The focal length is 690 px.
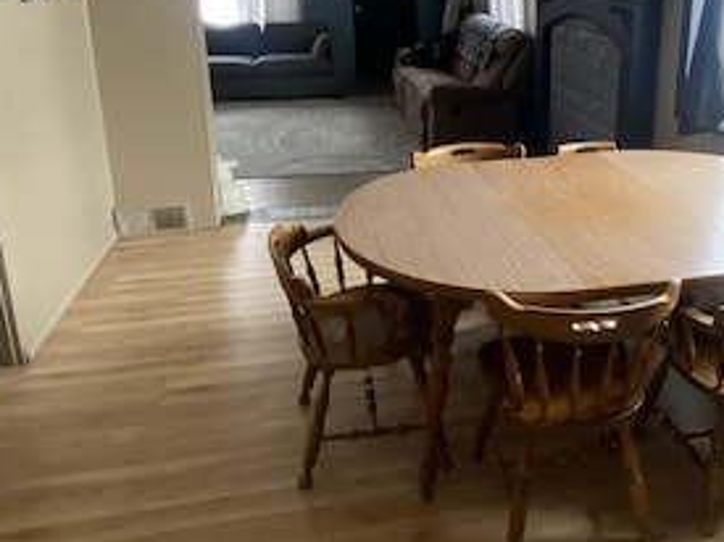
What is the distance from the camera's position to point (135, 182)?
4.16 meters

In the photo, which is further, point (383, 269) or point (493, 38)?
point (493, 38)

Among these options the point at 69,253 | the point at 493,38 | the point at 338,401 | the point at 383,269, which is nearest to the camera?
the point at 383,269

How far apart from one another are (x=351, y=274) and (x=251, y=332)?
0.61 m

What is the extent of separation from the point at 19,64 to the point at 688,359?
2783mm

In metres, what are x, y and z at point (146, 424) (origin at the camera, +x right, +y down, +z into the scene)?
(-0.69, 0.48, 2.61)

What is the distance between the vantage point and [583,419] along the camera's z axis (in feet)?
5.62

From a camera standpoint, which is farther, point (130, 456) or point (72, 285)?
point (72, 285)

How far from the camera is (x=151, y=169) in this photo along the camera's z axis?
4.14 meters

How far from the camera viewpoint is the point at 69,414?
2719 millimetres

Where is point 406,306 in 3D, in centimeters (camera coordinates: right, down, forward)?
(16, 9, 216)

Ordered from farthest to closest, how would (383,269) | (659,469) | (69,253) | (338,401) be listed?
(69,253), (338,401), (659,469), (383,269)

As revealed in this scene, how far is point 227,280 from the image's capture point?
360 cm

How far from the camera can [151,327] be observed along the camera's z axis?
10.6 ft

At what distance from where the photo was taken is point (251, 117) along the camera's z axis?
22.5 ft

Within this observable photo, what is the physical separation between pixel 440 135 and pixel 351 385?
9.00 ft

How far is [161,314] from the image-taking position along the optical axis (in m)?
3.32

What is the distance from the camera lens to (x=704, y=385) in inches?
69.9

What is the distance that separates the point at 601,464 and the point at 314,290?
1.03 meters

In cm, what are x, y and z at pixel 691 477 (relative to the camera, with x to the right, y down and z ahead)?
(100, 61, 206)

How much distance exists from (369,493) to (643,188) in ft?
4.21

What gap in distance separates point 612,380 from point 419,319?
2.13 ft

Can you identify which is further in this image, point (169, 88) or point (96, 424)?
point (169, 88)
